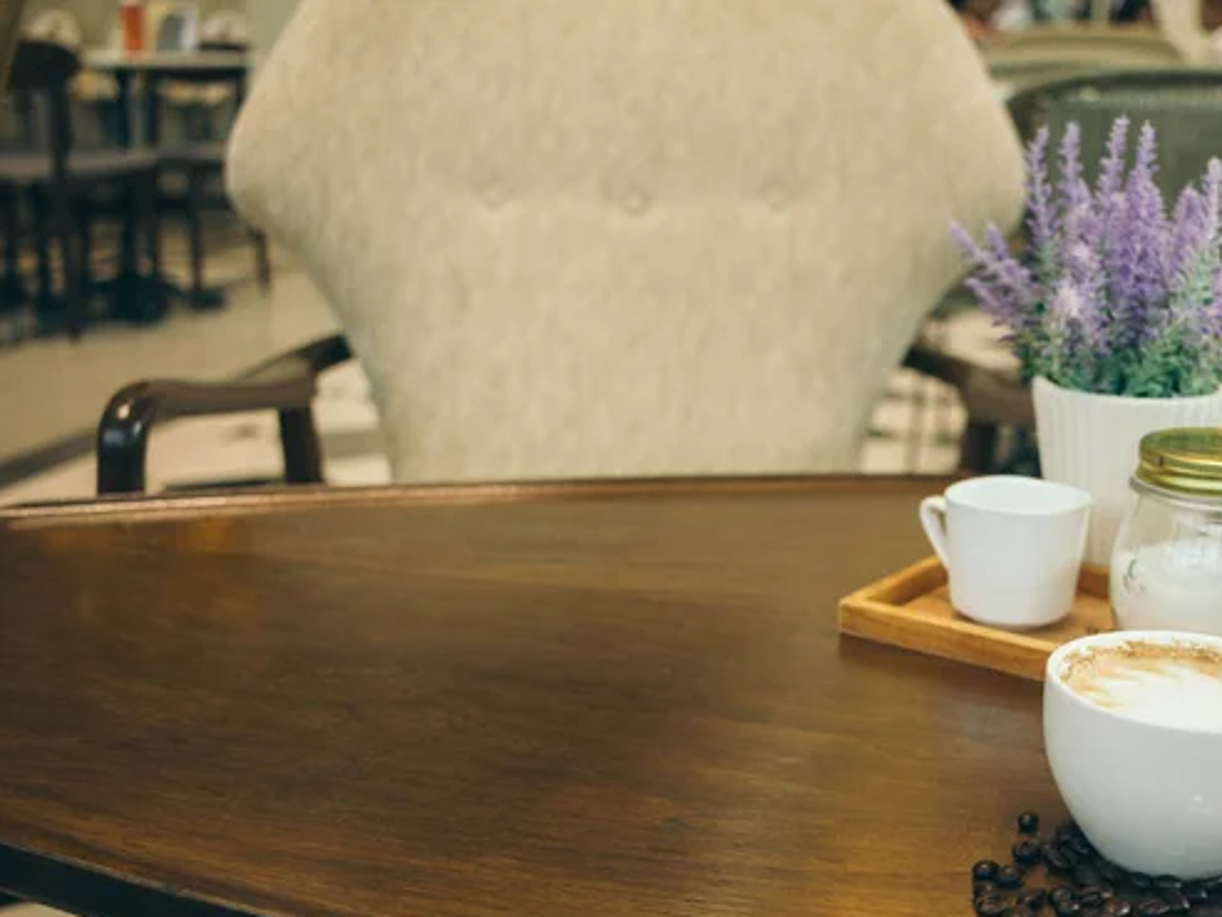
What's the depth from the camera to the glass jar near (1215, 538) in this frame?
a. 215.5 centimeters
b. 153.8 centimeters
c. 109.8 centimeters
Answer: c. 109.8 centimeters
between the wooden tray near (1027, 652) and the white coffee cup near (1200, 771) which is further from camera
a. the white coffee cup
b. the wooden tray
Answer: b. the wooden tray
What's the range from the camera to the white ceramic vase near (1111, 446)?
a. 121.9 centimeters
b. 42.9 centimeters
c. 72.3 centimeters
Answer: a. 121.9 centimeters
